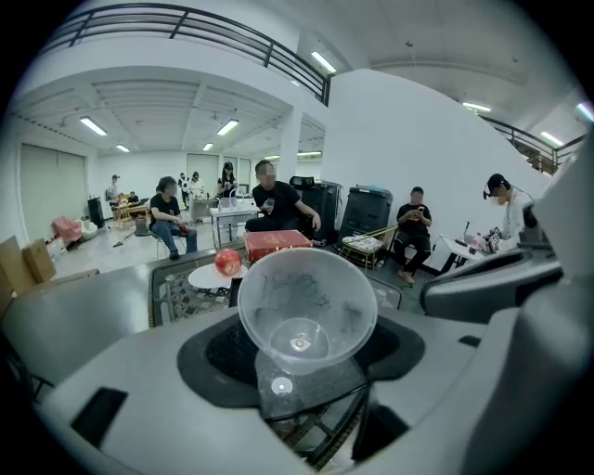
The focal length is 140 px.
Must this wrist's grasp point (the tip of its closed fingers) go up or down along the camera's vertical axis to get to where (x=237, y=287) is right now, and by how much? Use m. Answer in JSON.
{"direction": "down", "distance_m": 0.073}

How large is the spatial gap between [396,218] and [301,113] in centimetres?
245.9

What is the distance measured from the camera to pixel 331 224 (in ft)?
7.714

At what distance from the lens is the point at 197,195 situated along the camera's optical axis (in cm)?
340.5

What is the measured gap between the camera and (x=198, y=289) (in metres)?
0.330

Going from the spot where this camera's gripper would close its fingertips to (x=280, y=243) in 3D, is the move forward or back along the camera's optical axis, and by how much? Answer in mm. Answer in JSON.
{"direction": "forward", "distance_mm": 446}

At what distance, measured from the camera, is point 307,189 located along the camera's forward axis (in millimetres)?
1985

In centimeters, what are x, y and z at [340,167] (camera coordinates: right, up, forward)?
(82.6, 139.1, 257.3)

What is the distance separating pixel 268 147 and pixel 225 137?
165.9 centimetres

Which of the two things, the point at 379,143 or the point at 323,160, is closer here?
the point at 379,143

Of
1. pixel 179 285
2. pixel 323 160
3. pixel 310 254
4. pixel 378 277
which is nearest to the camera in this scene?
pixel 310 254

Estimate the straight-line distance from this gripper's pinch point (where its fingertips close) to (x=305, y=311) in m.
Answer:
0.008

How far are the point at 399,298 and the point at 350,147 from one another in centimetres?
282.8

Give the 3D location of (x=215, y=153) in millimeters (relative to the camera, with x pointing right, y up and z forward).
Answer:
(-3595, 3631, 5043)

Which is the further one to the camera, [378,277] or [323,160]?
[323,160]

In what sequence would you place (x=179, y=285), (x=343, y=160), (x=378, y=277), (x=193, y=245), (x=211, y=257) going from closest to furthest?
(x=179, y=285) < (x=211, y=257) < (x=378, y=277) < (x=193, y=245) < (x=343, y=160)

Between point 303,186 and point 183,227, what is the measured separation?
5.812 ft

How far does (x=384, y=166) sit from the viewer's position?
2.028 meters

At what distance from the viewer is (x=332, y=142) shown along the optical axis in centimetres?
255.5

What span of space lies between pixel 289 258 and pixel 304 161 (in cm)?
634.1

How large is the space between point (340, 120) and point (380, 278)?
9.953ft

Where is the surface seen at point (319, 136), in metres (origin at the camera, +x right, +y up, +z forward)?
(0.659, 3.151, 3.833)

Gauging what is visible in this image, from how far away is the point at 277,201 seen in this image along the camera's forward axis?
1402 millimetres

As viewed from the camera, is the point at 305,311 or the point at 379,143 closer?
the point at 305,311

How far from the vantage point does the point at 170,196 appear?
148.7 cm

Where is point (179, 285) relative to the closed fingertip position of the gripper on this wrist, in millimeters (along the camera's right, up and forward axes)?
(-352, -87, 212)

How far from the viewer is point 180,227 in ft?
5.266
